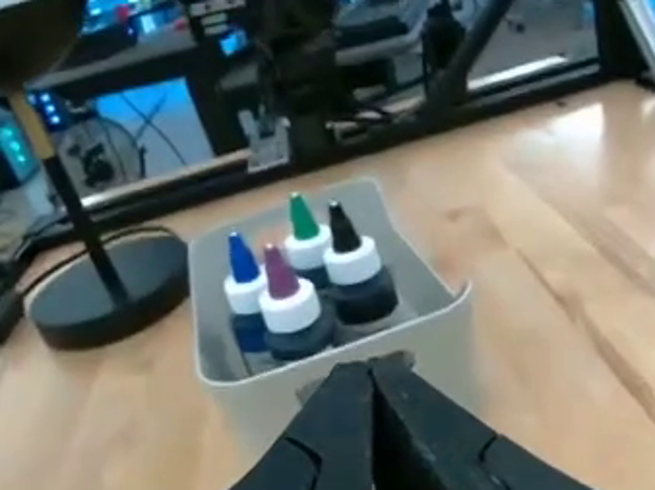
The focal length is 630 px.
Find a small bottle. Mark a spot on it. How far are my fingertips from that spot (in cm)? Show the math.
Where the fingertips would meet: at (361, 375), depth ≈ 11.0 cm
Small bottle: at (301, 324), depth ≈ 29.8 cm
Ahead = object depth − fingertip depth = 29.8 − 11.0 = 18.8 cm
Right of the fingertips ≈ -1.1 cm
Down from the fingertips ≈ 0.9 cm
Total distance = √(ahead² + right² + down²) = √(18.8² + (-1.1)² + 0.9²) = 18.9 cm
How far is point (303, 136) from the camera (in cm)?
73.3
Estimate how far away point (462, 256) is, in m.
0.48
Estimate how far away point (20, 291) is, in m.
0.63
